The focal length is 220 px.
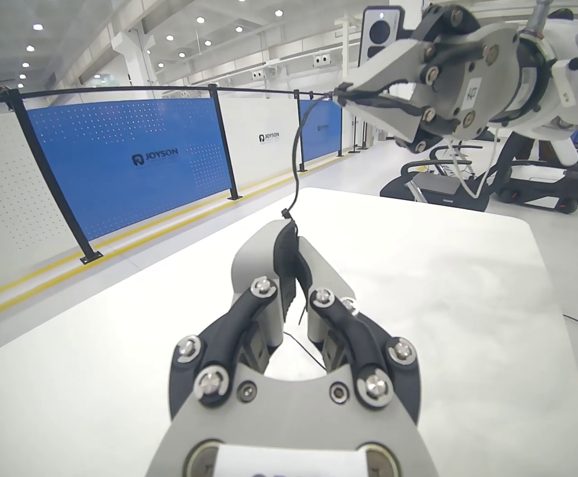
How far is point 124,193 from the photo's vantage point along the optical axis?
1.79 metres

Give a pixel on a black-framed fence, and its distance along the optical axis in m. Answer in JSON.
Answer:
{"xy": [221, 132], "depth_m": 2.325}

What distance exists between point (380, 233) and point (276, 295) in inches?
16.31

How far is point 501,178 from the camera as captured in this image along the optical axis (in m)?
0.89

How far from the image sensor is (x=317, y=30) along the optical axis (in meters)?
4.50

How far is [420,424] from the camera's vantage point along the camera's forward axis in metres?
0.17

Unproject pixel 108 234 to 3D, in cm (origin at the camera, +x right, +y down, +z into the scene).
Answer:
(-149.5, -3.2, 178.9)

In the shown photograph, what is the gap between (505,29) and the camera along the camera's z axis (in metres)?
0.11

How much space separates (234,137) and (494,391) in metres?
2.77

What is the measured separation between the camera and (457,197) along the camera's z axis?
855mm

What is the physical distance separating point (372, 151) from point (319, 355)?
15.902 feet

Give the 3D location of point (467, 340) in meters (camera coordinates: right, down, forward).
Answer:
(0.196, 0.112, 0.231)

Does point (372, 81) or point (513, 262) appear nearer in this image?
point (372, 81)

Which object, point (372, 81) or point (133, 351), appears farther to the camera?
point (133, 351)

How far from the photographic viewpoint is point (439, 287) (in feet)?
1.00

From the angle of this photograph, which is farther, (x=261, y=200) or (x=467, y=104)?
(x=261, y=200)

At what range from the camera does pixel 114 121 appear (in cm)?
161.1

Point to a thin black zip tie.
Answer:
(294, 155)

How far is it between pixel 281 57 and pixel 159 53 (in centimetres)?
257.9
